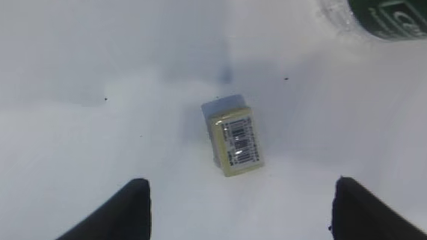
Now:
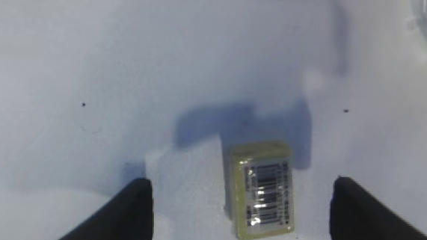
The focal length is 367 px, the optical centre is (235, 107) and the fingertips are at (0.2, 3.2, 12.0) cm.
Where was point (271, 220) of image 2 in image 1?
[247, 159]
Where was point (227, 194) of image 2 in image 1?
[214, 149]
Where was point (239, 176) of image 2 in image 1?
[219, 132]
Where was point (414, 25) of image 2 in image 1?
[320, 13]
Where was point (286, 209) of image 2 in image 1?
[256, 150]
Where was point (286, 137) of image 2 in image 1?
[248, 102]
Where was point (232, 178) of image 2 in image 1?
[215, 137]
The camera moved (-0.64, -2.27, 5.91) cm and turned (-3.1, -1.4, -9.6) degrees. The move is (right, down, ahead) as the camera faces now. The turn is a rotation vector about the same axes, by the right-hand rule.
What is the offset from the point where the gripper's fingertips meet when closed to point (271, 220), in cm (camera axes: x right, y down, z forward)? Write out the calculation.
In image 1: (247, 159)
Lens distortion: small
With the camera's turn undone = (247, 159) rotated by (3.1, 1.4, 9.6) degrees = (249, 141)
Parallax in y = 141 - 220 = -79 px
Pixels from centre = 141 - 107 = 34 px
Depth = (focal length × move down - pixels from centre × move ahead) / parallax = (367 × (-2.27) - 34 × 5.91) / (-79) = (-833.09 - 200.94) / (-79) = -1034.03 / (-79) = 13.1 cm
Right of the camera = (x - centre x) × depth / focal length = (271 - 235) × 13.1 / 367 = 1.3 cm
Down from the camera = (y - centre y) × depth / focal length = (220 - 107) × 13.1 / 367 = 4.0 cm
Offset = (right, down, depth) - fingertips = (1.3, 4.0, 13.1) - (0.2, 3.2, 12.0) = (1.1, 0.8, 1.1) cm
Between the fingers? maybe
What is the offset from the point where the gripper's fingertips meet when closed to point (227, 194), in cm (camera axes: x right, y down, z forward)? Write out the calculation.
In image 1: (214, 149)
Lens distortion: small
With the camera's turn undone = (214, 149) rotated by (3.1, 1.4, 9.6) degrees = (218, 126)
Parallax in y = 126 - 194 = -68 px
Pixels from centre = 126 - 107 = 19 px
Depth = (focal length × move down - pixels from centre × move ahead) / parallax = (367 × (-2.27) - 19 × 5.91) / (-68) = (-833.09 - 112.29) / (-68) = -945.38 / (-68) = 13.9 cm
Right of the camera = (x - centre x) × depth / focal length = (227 - 235) × 13.9 / 367 = -0.3 cm
Down from the camera = (y - centre y) × depth / focal length = (194 - 107) × 13.9 / 367 = 3.3 cm
Offset = (right, down, depth) - fingertips = (-0.3, 3.3, 13.9) - (0.2, 3.2, 12.0) = (-0.5, 0.1, 1.9) cm
Between the fingers? no
